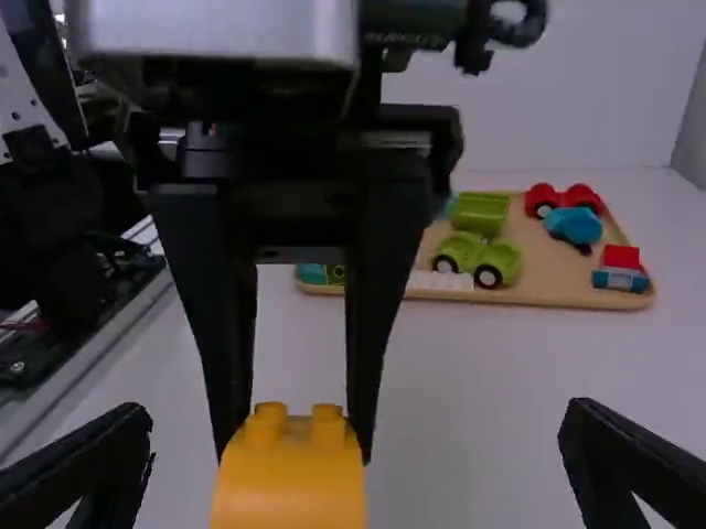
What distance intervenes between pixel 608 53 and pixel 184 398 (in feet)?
2.382

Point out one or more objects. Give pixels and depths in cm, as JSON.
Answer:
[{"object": "green open-topped block", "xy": [481, 213], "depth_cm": 52.4}, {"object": "red car", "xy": [564, 200], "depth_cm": 57.3}, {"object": "light-green car", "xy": [477, 259], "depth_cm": 46.5}]

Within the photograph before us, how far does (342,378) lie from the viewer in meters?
0.373

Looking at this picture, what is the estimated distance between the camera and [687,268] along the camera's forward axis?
18.14 inches

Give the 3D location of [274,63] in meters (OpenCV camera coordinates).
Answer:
(-0.013, -0.033, 0.070)

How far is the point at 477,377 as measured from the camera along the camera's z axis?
0.359 metres

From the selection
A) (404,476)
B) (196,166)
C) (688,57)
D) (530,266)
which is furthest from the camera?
(688,57)

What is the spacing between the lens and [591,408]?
85mm

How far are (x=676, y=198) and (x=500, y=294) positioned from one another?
37.0 centimetres

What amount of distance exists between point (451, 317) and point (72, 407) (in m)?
0.352

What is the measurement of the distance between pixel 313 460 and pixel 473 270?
390 mm

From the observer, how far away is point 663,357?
35.7 cm

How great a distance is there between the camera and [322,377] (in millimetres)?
376

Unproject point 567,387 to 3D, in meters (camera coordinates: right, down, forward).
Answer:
(0.169, 0.093, 0.341)

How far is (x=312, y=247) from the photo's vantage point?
0.514ft

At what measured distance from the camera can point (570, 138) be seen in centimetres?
70.7

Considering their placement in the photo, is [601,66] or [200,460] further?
[601,66]

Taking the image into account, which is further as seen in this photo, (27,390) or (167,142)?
(27,390)
